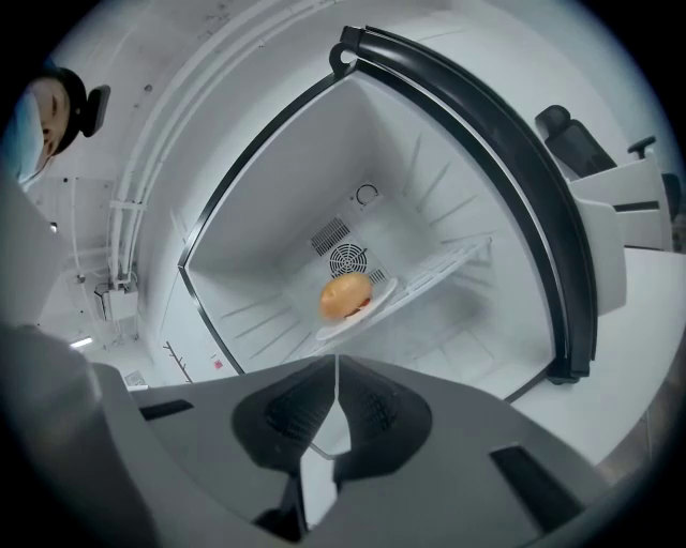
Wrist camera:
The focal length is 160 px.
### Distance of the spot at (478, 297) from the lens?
24.6 centimetres.

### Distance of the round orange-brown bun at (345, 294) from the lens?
22.9 centimetres.

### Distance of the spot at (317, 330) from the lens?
38.8 centimetres.

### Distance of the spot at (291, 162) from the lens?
18.4 centimetres.

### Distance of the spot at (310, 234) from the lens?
36.4 centimetres.

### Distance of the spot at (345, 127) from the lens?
17.3 centimetres.

